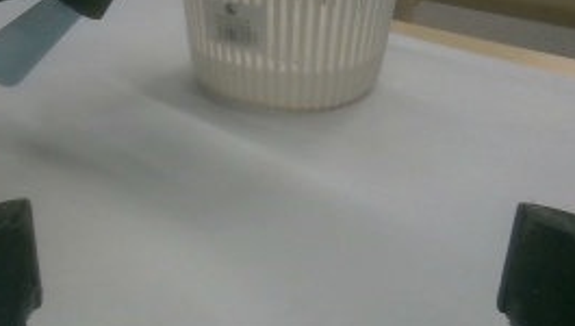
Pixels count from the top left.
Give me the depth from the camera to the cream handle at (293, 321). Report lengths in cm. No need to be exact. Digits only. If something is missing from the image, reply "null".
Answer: null
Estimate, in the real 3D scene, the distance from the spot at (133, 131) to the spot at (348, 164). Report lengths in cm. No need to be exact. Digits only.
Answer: 14
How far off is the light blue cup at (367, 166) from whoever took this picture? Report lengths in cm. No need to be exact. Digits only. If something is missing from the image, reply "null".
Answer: null
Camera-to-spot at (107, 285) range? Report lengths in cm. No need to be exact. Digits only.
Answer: 20
